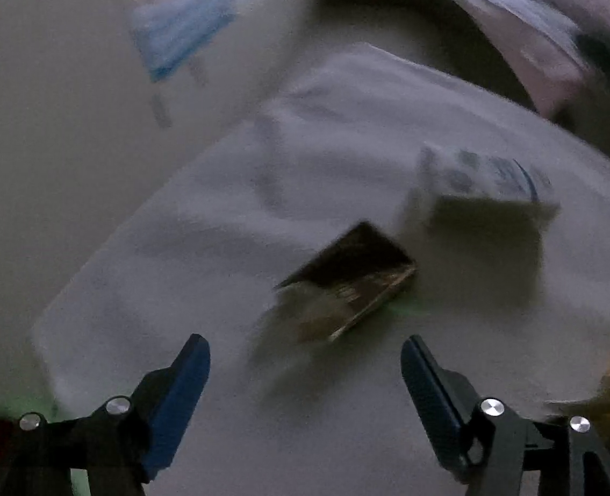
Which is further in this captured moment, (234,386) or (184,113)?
(184,113)

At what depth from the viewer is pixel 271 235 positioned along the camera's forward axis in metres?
0.24

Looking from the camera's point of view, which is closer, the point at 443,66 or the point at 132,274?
the point at 132,274

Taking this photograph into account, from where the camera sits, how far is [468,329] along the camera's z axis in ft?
0.61

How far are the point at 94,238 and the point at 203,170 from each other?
0.30 m

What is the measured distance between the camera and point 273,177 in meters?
0.27

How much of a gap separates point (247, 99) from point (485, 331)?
0.96m

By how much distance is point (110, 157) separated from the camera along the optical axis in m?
0.46

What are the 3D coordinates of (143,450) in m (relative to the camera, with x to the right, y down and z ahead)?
(-0.038, 0.047, 0.060)

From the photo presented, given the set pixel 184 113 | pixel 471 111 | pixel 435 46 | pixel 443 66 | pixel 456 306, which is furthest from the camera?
pixel 435 46

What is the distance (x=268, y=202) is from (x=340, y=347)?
12.6cm

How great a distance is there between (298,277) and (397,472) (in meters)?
0.13

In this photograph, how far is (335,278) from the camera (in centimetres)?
19.4

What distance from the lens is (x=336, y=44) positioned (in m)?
1.41

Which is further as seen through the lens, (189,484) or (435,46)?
(435,46)

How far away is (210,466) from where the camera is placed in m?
0.15

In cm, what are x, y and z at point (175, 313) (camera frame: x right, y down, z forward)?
(-8.8, 4.4, 21.0)

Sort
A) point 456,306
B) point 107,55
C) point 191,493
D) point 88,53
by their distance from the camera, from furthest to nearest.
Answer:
point 107,55 > point 88,53 > point 456,306 > point 191,493

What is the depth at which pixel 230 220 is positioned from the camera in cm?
25.1

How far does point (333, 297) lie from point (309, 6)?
1.78m

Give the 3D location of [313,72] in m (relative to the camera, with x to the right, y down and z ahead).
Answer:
(0.010, -0.215, 0.366)

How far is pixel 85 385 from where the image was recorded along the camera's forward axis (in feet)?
0.59

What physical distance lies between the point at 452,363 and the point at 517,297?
0.233 ft
